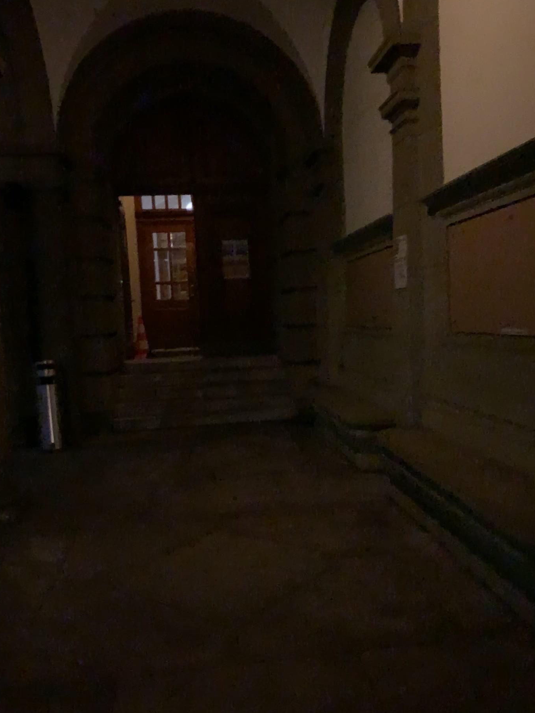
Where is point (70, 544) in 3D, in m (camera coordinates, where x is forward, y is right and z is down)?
(4.04, -1.26, 1.21)

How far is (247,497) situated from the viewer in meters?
4.83

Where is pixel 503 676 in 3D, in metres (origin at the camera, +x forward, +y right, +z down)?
(2.44, 0.91, 1.23)

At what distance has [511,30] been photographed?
3.52 m

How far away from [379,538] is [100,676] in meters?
1.92

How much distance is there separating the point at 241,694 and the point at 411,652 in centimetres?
74

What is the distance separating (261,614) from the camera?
3.01m

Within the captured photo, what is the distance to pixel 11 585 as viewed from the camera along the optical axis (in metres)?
3.47

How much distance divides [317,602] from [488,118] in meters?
2.99

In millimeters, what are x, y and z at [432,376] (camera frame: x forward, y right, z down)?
(4838, 1266, 156)

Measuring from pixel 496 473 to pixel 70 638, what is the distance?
2.30m

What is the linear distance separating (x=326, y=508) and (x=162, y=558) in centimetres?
128

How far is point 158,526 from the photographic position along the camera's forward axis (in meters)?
4.31

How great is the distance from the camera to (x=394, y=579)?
3327 millimetres

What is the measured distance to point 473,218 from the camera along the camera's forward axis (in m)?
4.09

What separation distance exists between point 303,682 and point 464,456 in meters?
1.90

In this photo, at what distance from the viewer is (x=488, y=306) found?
4002 mm

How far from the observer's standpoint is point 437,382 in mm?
4748
